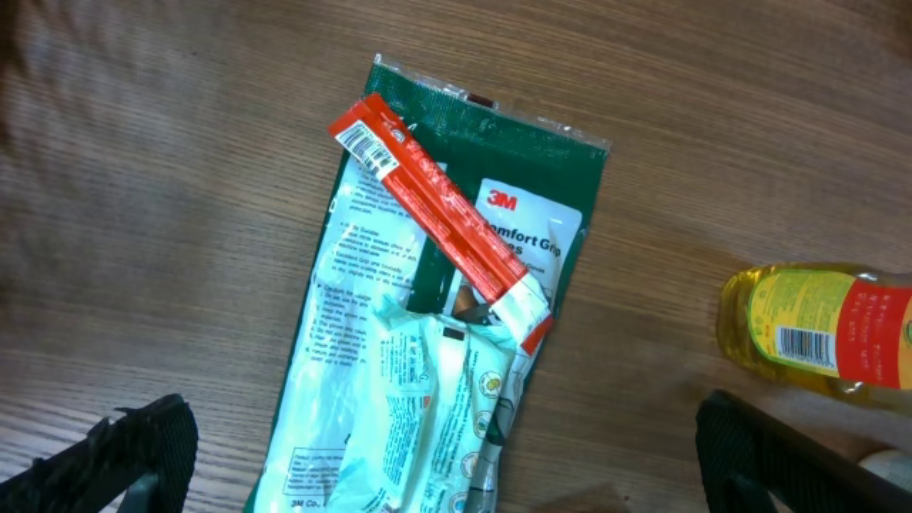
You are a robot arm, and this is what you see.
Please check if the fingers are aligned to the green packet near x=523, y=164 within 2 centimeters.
no
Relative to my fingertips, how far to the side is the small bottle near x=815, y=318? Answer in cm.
right by 17.0 centimeters
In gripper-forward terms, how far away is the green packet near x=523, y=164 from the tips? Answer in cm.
18.3 centimeters
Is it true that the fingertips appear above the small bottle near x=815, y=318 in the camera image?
no
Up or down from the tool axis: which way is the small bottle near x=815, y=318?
down
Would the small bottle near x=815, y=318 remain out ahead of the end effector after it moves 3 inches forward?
yes
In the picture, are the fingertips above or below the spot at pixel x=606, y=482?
above
